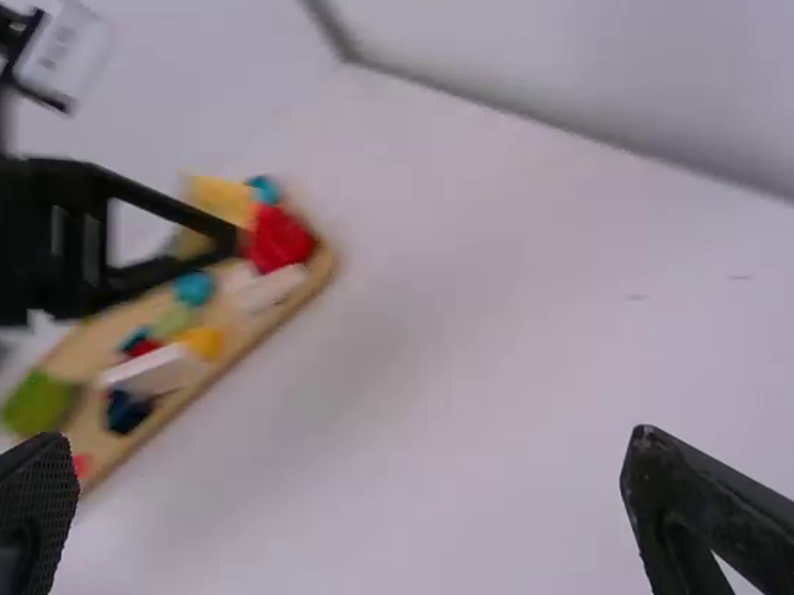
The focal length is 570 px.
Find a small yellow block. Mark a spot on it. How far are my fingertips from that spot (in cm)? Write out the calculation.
Where the fingertips would meet: pixel (346, 461), depth ~ 9.5 cm
Small yellow block: pixel (206, 339), depth ~ 49.7 cm
Forward = object depth - fingertip depth = 49.7 - 9.5 = 40.2 cm
Right of the fingertips ~ -11.9 cm
Down from the fingertips ~ 4.1 cm
Total distance = sqrt(forward**2 + right**2 + down**2) = sqrt(40.2**2 + (-11.9)**2 + 4.1**2) = 42.1 cm
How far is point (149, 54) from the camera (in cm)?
71.6
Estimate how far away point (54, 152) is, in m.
0.716
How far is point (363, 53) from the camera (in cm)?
79.2
